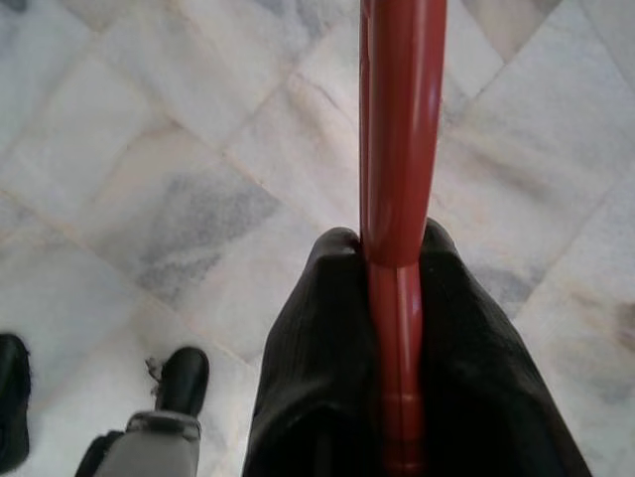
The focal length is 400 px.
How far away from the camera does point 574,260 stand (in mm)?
775

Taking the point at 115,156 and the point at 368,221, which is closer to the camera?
the point at 368,221

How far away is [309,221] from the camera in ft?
2.251

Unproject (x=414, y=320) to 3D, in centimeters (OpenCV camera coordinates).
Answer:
(1.5, 1.4, 6.3)

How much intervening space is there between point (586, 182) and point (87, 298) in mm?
936

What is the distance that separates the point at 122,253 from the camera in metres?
0.632

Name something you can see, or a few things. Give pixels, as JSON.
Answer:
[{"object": "red hanger", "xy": [399, 130]}]

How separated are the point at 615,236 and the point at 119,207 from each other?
92.7cm

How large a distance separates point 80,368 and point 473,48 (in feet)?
2.914

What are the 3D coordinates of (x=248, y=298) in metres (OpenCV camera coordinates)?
(-0.114, 0.110, 0.656)

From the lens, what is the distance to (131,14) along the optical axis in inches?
26.49

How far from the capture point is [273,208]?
67.8 cm

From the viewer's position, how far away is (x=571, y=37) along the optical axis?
836 millimetres

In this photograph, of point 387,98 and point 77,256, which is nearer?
point 387,98

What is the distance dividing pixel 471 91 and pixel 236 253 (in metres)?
0.537

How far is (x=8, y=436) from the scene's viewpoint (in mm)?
553

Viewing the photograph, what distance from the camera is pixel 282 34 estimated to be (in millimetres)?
712

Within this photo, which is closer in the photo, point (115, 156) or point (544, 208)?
point (115, 156)
